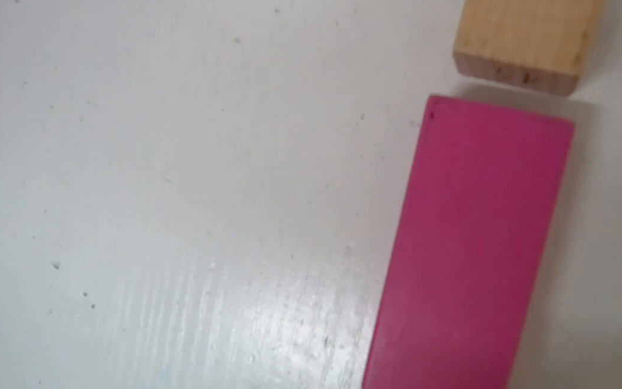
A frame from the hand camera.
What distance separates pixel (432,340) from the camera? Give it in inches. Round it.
3 inches.
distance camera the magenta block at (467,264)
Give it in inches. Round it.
3 inches.
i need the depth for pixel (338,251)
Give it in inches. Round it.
4 inches.
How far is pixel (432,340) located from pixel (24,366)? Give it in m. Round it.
0.14 metres.
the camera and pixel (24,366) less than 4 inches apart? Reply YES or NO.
NO.
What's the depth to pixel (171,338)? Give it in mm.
123 millimetres.
